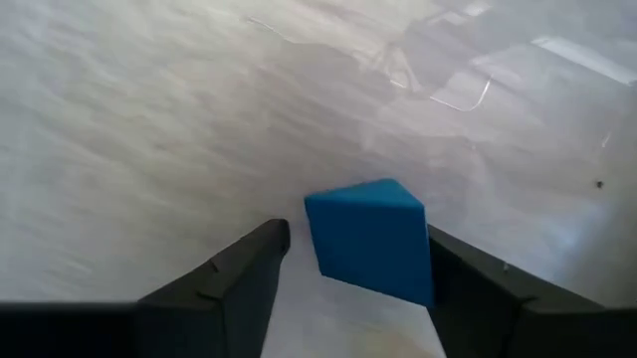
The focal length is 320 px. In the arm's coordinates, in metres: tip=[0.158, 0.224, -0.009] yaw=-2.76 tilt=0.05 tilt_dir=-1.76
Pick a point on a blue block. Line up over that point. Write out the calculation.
Blue block: at (368, 242)
Where the gripper would land: (348, 232)
Error right in the image ≈ 0.002 m
Error up in the image ≈ 0.009 m, ignoring height (the point only appears below the landing spot because of the viewpoint)
Image right, in the arm's axes = (cos(yaw), sin(yaw)) = (cos(-2.76), sin(-2.76)) = (-0.928, -0.372)
Image up, in the arm's axes = (-sin(yaw), cos(yaw)) = (0.372, -0.928)
Move = error right × image right + error up × image up = 0.002 × (-0.928, -0.372) + 0.009 × (0.372, -0.928) = (0.001, -0.009) m
Goal = tip + move = (0.158, 0.224) + (0.001, -0.009) = (0.159, 0.215) m
Distance to move = √(0.001² + (-0.009)²) = 0.009 m
Lined up before the move (within 0.02 m)? 0.009 < 0.02, so yes
